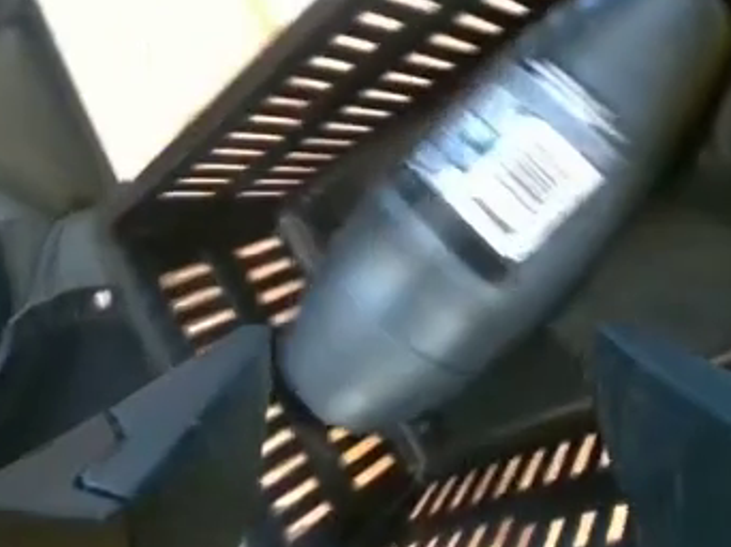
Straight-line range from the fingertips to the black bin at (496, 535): 0.06 m.
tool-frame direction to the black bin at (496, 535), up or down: Down.
